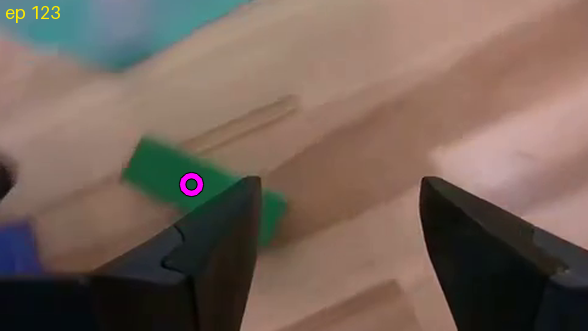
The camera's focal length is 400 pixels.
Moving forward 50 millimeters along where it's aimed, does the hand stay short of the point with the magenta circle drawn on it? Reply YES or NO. YES
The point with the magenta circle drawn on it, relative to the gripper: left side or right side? left
